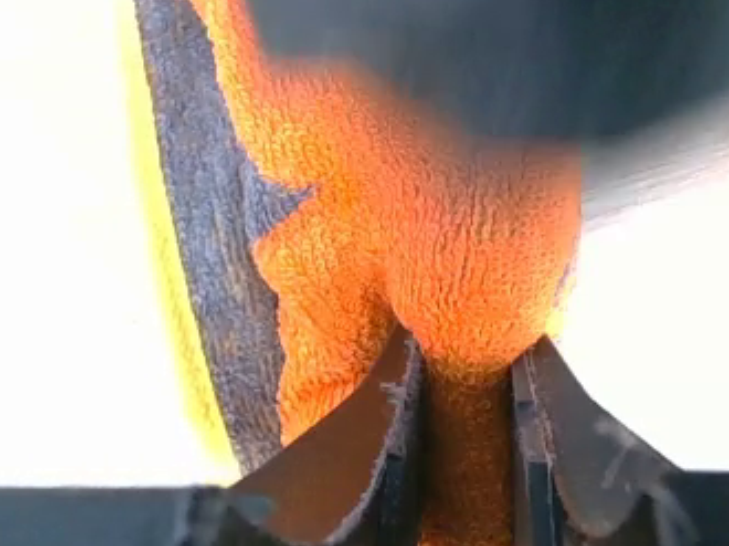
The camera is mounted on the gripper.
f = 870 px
Input: Of the point at (241, 401) and the point at (423, 171), which sits deeper in the scene?
Output: The point at (241, 401)
Input: Tell me which of the point at (288, 394) and the point at (259, 412) sits nearer to the lens.
Output: The point at (288, 394)
Input: How far from the point at (259, 412) is the point at (155, 58), in cm? Roughly is fine.
Output: 7 centimeters
Input: What's the as-the-crow-flies distance from the point at (241, 401) to the point at (288, 394), in cm? Roughly is fine.
Output: 3 centimeters
Input: Let me know the depth of the point at (23, 460). Use cm. Roughly is fine.
Output: 18 centimeters
Input: Tell me the distance from the viewpoint to the point at (155, 58). Use cm. Roughly is fine.
Output: 17 centimeters
